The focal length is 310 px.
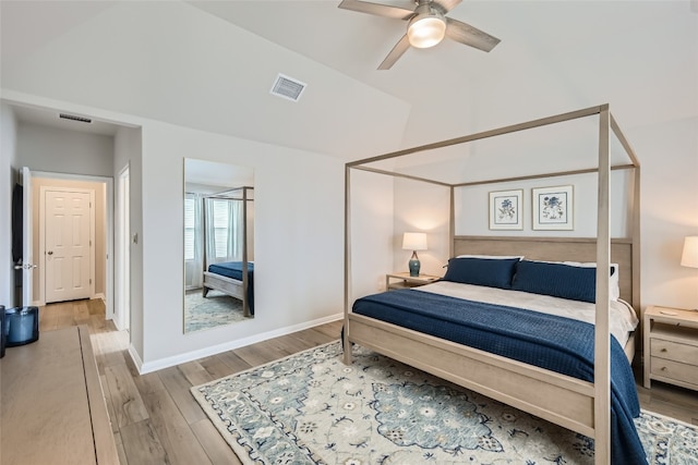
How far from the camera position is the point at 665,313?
2.52 m

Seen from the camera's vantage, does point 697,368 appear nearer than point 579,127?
Yes

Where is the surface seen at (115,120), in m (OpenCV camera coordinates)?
(-1.99, -0.95, 2.65)

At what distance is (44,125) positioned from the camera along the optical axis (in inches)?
153

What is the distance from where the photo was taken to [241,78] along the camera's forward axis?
2824 millimetres

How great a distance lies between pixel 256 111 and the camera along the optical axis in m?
3.17

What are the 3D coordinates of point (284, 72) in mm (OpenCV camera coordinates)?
(-606, -1497, 2914)

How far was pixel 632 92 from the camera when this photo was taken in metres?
2.73

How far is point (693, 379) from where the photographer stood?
2.29m

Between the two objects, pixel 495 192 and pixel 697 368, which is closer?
pixel 697 368

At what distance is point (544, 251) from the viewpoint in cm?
355

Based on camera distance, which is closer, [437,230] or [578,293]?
[578,293]

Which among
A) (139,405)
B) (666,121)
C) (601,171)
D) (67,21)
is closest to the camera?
(601,171)

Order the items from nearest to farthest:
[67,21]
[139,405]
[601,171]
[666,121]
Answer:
[601,171], [67,21], [139,405], [666,121]

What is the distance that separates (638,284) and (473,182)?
1.98 m

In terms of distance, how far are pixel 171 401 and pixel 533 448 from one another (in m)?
2.46

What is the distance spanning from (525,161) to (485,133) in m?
2.13

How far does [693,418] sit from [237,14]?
14.1ft

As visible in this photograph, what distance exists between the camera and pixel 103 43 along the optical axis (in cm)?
217

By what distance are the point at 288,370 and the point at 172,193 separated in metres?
1.97

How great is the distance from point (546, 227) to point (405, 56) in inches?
95.4

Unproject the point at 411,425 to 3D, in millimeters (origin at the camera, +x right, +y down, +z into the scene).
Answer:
(411, 1264, 2043)

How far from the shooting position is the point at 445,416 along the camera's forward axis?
2.13 metres
